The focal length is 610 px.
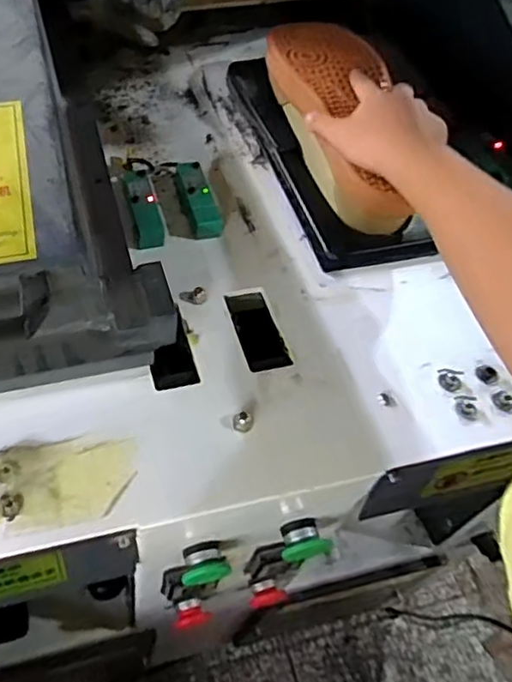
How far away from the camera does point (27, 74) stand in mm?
480

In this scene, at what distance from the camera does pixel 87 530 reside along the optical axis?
0.45 meters

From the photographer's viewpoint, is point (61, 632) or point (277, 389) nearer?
point (277, 389)

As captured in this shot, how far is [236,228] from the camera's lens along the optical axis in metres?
0.61

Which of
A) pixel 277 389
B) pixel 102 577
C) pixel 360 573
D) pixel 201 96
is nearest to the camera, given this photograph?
pixel 277 389

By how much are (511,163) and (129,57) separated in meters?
0.46

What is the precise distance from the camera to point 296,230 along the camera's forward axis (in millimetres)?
613

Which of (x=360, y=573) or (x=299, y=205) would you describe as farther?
(x=360, y=573)

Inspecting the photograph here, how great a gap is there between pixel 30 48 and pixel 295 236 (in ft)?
1.02

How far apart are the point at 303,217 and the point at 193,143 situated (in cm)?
15.1

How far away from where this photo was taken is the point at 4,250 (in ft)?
1.27

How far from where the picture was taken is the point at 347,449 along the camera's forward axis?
1.682 ft

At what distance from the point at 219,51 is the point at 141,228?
0.35m

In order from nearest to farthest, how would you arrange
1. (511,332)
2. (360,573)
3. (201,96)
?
(511,332) < (201,96) < (360,573)

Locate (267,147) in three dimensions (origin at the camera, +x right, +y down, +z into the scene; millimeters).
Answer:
(11, -216, 662)

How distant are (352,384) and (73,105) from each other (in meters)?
0.39

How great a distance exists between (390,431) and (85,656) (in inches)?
28.29

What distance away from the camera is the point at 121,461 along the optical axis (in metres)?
0.47

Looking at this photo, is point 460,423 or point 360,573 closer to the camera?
point 460,423

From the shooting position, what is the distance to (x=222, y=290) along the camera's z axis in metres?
0.56

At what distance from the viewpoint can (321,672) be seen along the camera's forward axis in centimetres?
123.2

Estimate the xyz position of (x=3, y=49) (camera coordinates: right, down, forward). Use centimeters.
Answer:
(-23.2, -26.8, 49.5)

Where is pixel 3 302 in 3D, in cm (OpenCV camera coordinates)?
(-17.3, -2.6, 39.7)
